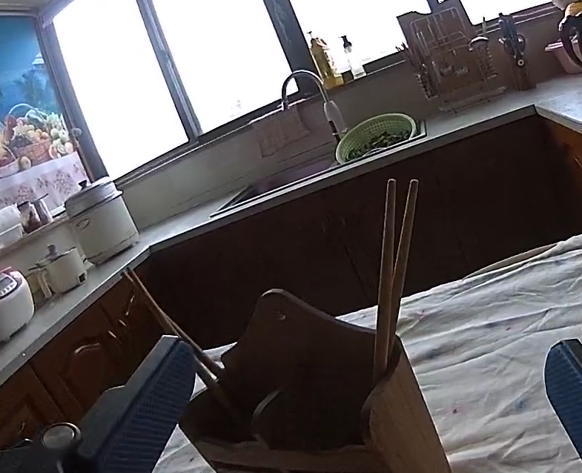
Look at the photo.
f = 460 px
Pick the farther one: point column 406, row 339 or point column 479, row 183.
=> point column 479, row 183
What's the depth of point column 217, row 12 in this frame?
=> 2.09 meters
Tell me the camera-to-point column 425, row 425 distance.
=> 0.27 meters
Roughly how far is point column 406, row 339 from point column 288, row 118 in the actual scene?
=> 1.59 meters
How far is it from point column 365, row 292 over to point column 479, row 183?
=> 0.53 meters
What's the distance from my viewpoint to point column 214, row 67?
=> 2.19 meters
